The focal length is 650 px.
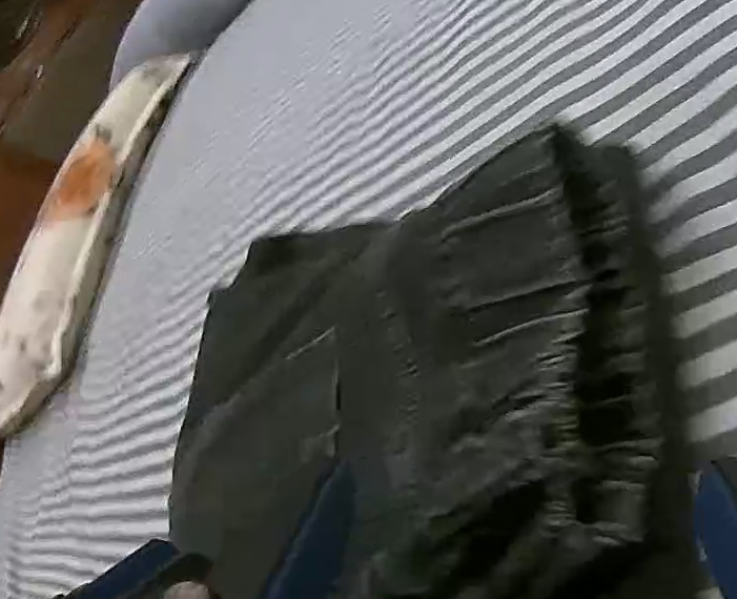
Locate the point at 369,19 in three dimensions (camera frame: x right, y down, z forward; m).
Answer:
(-0.008, -0.246, 0.540)

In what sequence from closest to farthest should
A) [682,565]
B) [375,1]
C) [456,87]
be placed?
1. [682,565]
2. [456,87]
3. [375,1]

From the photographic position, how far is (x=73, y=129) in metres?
1.437

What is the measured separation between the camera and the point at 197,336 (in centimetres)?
49.3

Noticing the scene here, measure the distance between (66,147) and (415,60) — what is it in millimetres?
1256

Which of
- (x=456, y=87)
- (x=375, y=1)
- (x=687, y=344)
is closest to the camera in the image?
(x=687, y=344)

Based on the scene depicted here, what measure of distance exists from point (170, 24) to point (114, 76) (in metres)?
0.240

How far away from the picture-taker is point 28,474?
0.817 meters

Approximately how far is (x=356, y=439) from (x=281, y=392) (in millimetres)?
66

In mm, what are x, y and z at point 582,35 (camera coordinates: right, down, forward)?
(105, -138, 303)

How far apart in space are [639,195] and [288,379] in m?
0.168

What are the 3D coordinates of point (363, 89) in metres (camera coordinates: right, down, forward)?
(-0.008, -0.155, 0.469)

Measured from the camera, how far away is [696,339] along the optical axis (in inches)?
7.42

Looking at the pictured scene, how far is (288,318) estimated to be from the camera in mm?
310

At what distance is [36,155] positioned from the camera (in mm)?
1361

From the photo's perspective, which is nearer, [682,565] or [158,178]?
[682,565]

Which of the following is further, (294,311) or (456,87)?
(456,87)

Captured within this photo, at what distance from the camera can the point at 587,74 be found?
11.27 inches

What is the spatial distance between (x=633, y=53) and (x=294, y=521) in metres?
0.262

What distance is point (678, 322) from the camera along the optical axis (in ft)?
0.644

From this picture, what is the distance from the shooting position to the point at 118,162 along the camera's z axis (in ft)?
3.109

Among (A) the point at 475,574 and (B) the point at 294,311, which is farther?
(B) the point at 294,311

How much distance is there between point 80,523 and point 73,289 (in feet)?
1.133
